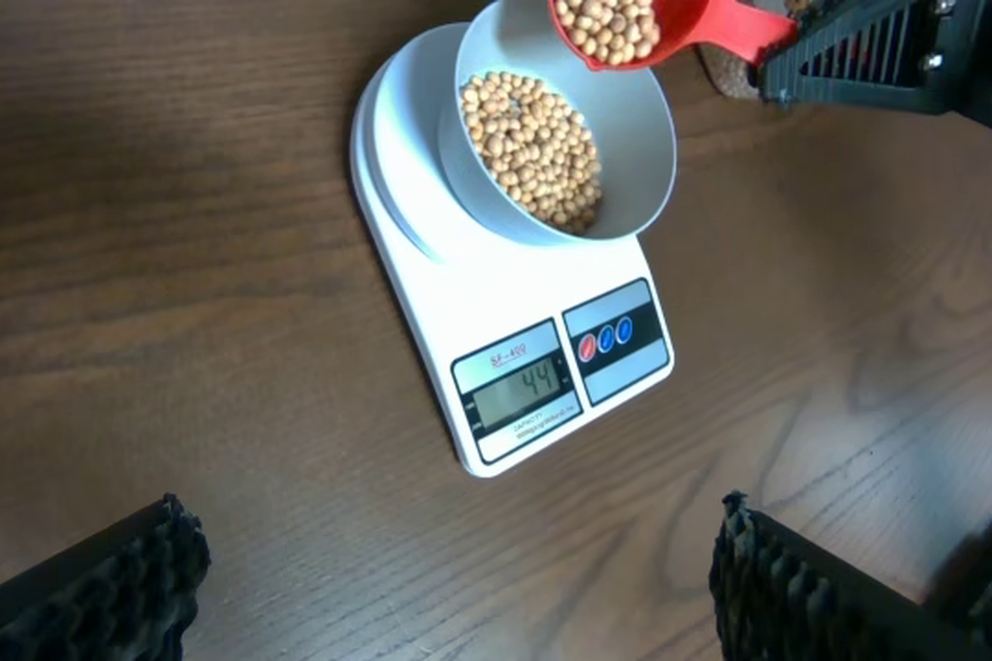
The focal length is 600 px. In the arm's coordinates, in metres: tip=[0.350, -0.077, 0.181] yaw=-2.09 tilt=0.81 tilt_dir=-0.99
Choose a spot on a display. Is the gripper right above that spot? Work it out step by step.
Display: at (529, 384)
Going straight down, the gripper lands at: (271, 501)
Error right in the image ~ 0.122 m
Error up in the image ~ 0.059 m
Image right, in the arm's axes = (cos(yaw), sin(yaw)) = (cos(-2.09), sin(-2.09)) = (-0.496, -0.868)
Image up, in the arm's axes = (-sin(yaw), cos(yaw)) = (0.868, -0.496)
Move = error right * image right + error up * image up = 0.122 * (-0.496, -0.868) + 0.059 * (0.868, -0.496) = (-0.009, -0.135) m
Goal = tip + move = (0.350, -0.077) + (-0.009, -0.135) = (0.341, -0.212) m
Length of the move = sqrt((-0.009)**2 + (-0.135)**2) = 0.135 m
Lined up (within 0.02 m)? 0.135 >= 0.02, so no
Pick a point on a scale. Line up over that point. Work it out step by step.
Scale: at (539, 329)
Going straight down, the gripper lands at: (271, 501)
Error right in the image ~ 0.125 m
Error up in the image ~ 0.089 m
Image right, in the arm's axes = (cos(yaw), sin(yaw)) = (cos(-2.09), sin(-2.09)) = (-0.496, -0.868)
Image up, in the arm's axes = (-sin(yaw), cos(yaw)) = (0.868, -0.496)
Move = error right * image right + error up * image up = 0.125 * (-0.496, -0.868) + 0.089 * (0.868, -0.496) = (0.015, -0.153) m
Goal = tip + move = (0.350, -0.077) + (0.015, -0.153) = (0.365, -0.230) m
Length of the move = sqrt(0.015**2 + (-0.153)**2) = 0.154 m
Lined up to begin with (within 0.02 m)? 0.154 >= 0.02, so no
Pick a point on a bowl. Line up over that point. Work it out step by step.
Bowl: at (509, 44)
Going straight down, the gripper lands at: (271, 501)
Error right in the image ~ 0.084 m
Error up in the image ~ 0.221 m
Image right, in the arm's axes = (cos(yaw), sin(yaw)) = (cos(-2.09), sin(-2.09)) = (-0.496, -0.868)
Image up, in the arm's axes = (-sin(yaw), cos(yaw)) = (0.868, -0.496)
Move = error right * image right + error up * image up = 0.084 * (-0.496, -0.868) + 0.221 * (0.868, -0.496) = (0.150, -0.183) m
Goal = tip + move = (0.350, -0.077) + (0.150, -0.183) = (0.500, -0.260) m
Length of the move = sqrt(0.150**2 + (-0.183)**2) = 0.237 m
Lined up to begin with (within 0.02 m)? 0.237 >= 0.02, so no
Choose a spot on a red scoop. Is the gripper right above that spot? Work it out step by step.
Red scoop: at (743, 30)
Going straight down, the gripper lands at: (271, 501)
Error right in the image ~ 0.140 m
Error up in the image ~ 0.184 m
Image right, in the arm's axes = (cos(yaw), sin(yaw)) = (cos(-2.09), sin(-2.09)) = (-0.496, -0.868)
Image up, in the arm's axes = (-sin(yaw), cos(yaw)) = (0.868, -0.496)
Move = error right * image right + error up * image up = 0.140 * (-0.496, -0.868) + 0.184 * (0.868, -0.496) = (0.090, -0.213) m
Goal = tip + move = (0.350, -0.077) + (0.090, -0.213) = (0.440, -0.290) m
Length of the move = sqrt(0.090**2 + (-0.213)**2) = 0.231 m
Lined up (within 0.02 m)? 0.231 >= 0.02, so no
